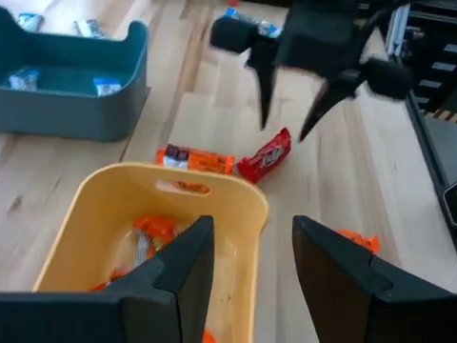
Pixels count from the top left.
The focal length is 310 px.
approach-axis distance from the jaw tips to the teal basket located at (62, 110):
21 cm
the yellow basket located at (123, 193) left or right of hand:
left
finger alignment to the teal basket located at (62, 110):
left: 17 cm / up: 1 cm
fingertips to the yellow basket located at (123, 193) along approach axis:
14 cm
approach-axis distance from the jaw tips to the red candy:
22 cm
the red candy horizontal offset from tool tip:
right: 2 cm
